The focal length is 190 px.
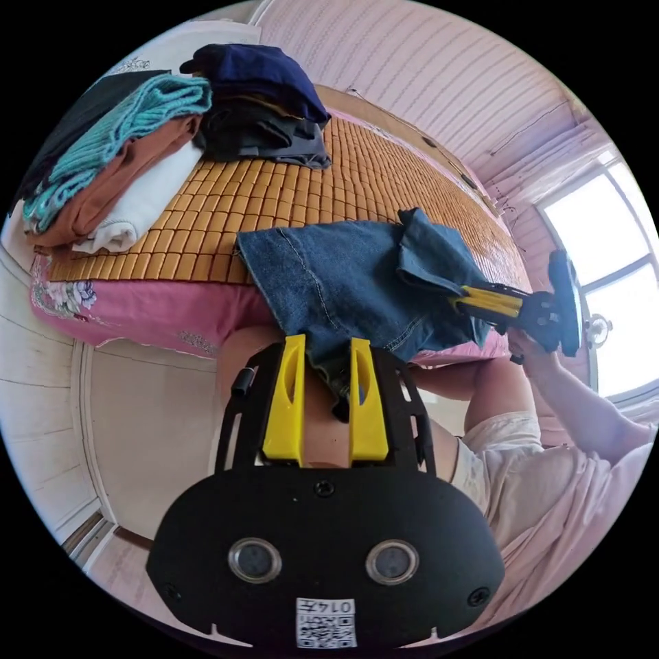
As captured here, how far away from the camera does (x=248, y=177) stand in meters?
0.287

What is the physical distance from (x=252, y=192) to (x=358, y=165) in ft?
1.178

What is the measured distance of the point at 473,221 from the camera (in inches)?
27.70

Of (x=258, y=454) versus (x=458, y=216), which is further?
(x=458, y=216)

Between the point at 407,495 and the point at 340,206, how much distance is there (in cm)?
44.0

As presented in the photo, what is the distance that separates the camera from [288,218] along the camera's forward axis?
29.6 centimetres

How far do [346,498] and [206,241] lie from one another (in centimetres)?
33.6

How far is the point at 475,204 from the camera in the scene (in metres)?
0.848

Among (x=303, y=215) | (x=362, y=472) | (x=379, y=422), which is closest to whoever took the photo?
(x=362, y=472)

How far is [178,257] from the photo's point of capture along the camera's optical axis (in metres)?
0.220

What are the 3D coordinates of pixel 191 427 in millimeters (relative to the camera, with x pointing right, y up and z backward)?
(-574, -371, -613)

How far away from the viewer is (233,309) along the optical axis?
257 millimetres

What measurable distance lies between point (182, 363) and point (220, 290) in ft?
2.128

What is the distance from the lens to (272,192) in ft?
0.973

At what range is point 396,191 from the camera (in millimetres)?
463

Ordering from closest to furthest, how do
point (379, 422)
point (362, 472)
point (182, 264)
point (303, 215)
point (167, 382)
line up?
point (362, 472), point (379, 422), point (182, 264), point (303, 215), point (167, 382)

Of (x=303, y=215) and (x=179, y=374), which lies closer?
(x=303, y=215)

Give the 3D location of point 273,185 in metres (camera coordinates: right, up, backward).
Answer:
(-0.114, 0.298, -0.302)

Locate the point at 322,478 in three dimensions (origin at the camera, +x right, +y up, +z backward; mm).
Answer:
(-3, -42, -49)

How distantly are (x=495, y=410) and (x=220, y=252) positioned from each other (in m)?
0.714

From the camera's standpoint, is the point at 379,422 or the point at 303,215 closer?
the point at 379,422

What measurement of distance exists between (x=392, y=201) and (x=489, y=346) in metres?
0.530

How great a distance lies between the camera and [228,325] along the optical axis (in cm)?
27.0
